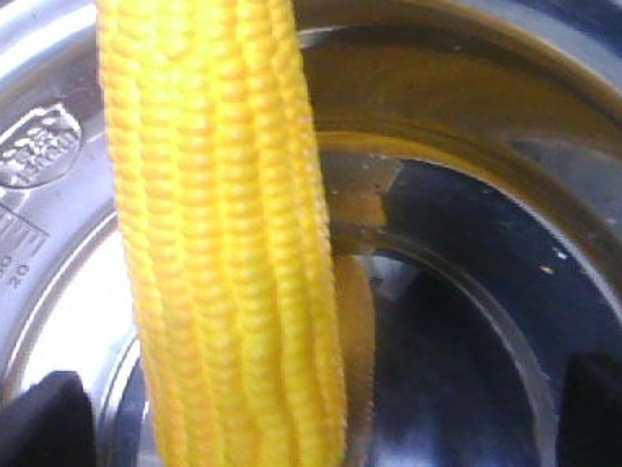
**Relative to the spot at pixel [285, 326], how far back does the spot at pixel [61, 300] sit?**
about 5.8 cm

**Depth check: which is nearer the camera, the spot at pixel [510, 383] or the spot at pixel [121, 103]?**
the spot at pixel [121, 103]

**camera to the spot at pixel [578, 44] distance pls**
about 17.6 cm

